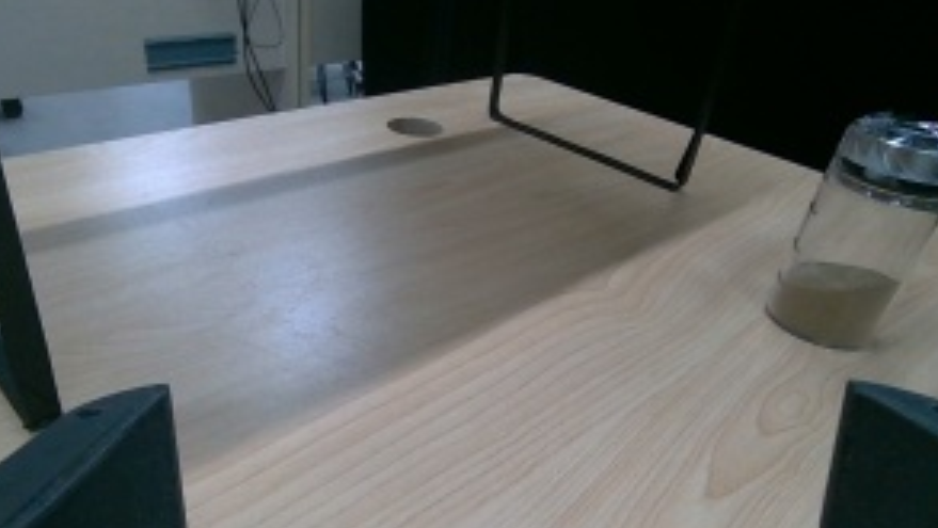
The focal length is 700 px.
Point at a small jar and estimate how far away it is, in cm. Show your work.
Position in the image: (862, 225)
Edge pixels: (814, 345), (920, 122)
Size in pixels = sqrt((920 - 814)**2 + (345 - 122)**2) = 247 px
Actual size ~ 13.8 cm
Depth = focal length * actual size / size in pixels = 700 * 13.8 / 247 = 39.1 cm
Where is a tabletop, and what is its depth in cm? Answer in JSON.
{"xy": [392, 465], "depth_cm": 32.2}
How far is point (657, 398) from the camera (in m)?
0.383
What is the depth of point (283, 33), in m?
1.721
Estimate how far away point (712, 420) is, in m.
0.371
